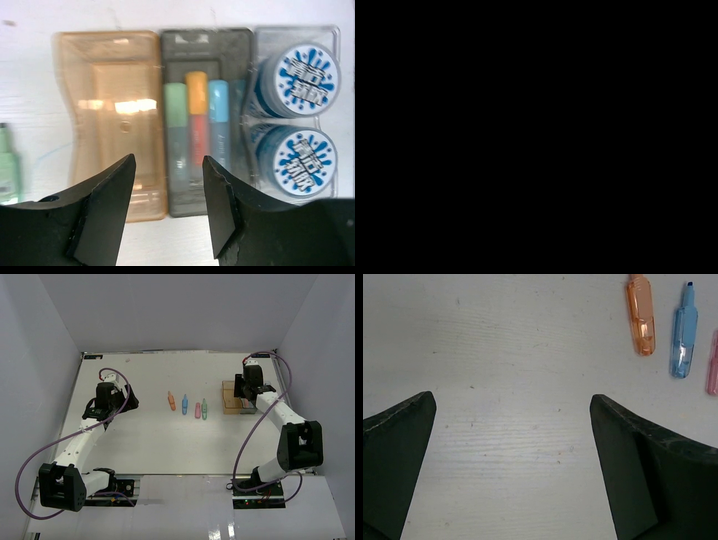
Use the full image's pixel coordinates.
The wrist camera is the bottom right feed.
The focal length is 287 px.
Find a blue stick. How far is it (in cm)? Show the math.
Position in the image: (684, 332)
Endpoints: (679, 377), (690, 282)
Size in the image = sqrt((690 - 679)^2 + (377 - 282)^2) = 96 px
True size: about 11.7 cm
Depth = focal length * true size / size in the image = 287 * 11.7 / 96 = 35.0 cm
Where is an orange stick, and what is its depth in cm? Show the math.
Position in the image: (640, 313)
Endpoints: (628, 304), (651, 302)
Size in the image = sqrt((651 - 628)^2 + (304 - 302)^2) = 23 px
True size: about 2.7 cm
Depth = focal length * true size / size in the image = 287 * 2.7 / 23 = 33.7 cm
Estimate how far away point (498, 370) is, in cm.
28.0
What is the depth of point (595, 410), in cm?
14.2
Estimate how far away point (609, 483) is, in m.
0.12
